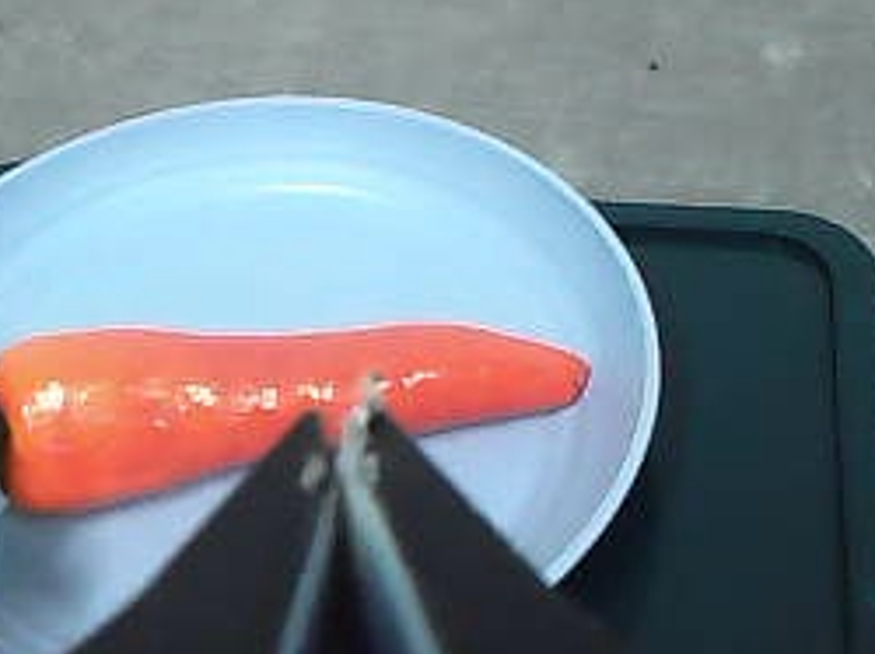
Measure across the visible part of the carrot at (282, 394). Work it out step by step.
Actual size ≈ 13.3 cm
Endpoints: (10, 427), (580, 359)
Apparent size = sqrt((580 - 10)^2 + (427 - 359)^2) = 574 px
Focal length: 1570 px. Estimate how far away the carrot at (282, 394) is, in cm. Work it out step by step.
Distance = focal length * actual size / apparent size = 1570 * 13.3 / 574 = 36.4 cm
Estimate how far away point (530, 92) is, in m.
0.495
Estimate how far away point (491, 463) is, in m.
0.371
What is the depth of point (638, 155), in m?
0.467
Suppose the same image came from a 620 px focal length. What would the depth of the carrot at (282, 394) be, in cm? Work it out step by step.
Distance = focal length * actual size / apparent size = 620 * 13.3 / 574 = 14.4 cm
